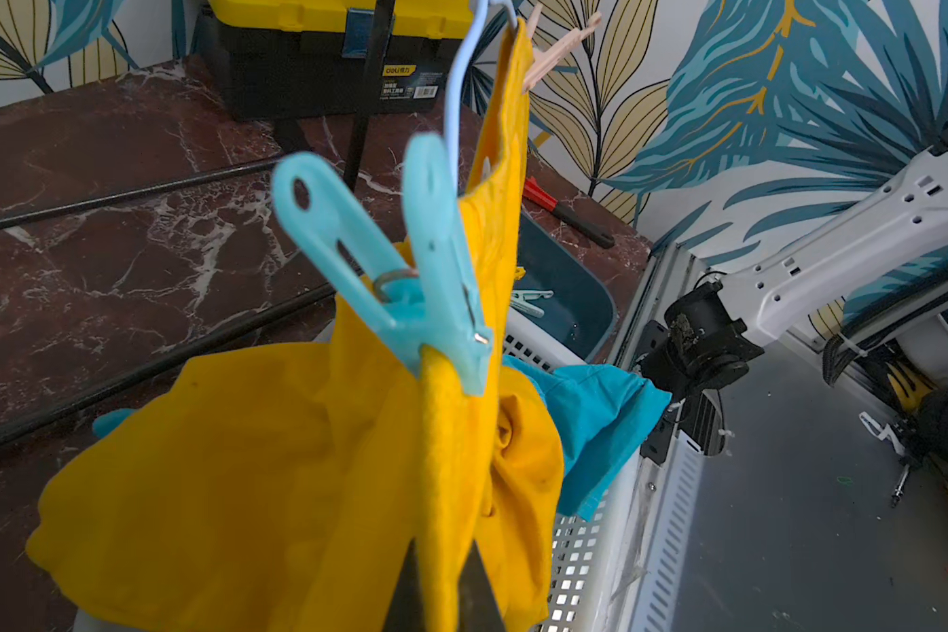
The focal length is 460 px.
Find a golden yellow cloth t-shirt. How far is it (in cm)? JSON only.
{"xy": [227, 531], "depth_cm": 24.4}
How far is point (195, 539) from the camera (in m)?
0.236
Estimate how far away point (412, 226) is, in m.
0.061
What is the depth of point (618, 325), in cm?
63.2
